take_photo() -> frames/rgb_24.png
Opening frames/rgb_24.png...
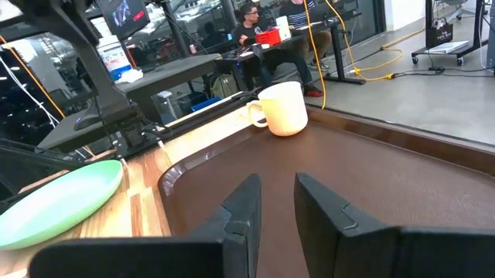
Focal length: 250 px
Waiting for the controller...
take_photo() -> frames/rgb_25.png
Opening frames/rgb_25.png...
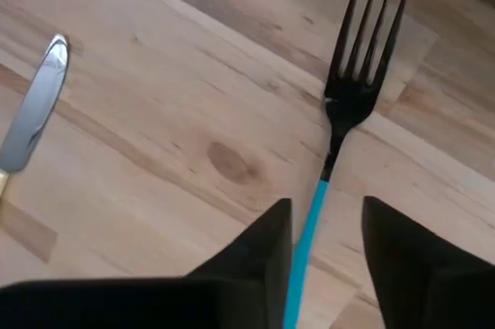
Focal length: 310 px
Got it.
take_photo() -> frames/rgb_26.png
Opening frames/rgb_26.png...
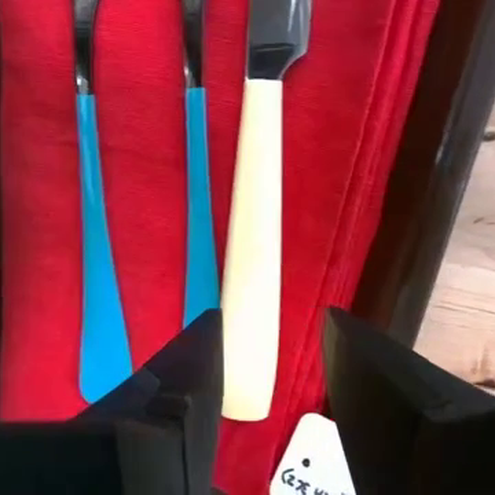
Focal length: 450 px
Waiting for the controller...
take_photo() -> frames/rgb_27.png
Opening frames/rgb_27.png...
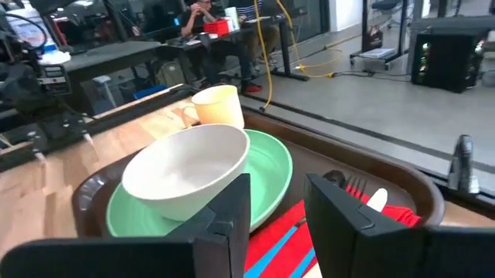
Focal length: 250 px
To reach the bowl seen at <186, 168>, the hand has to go left.
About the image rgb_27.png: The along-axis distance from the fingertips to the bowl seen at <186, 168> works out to 28.7 cm.
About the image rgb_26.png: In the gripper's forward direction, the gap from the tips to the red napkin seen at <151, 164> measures 4.0 cm.
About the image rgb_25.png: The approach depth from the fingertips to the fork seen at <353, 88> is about 5.9 cm.
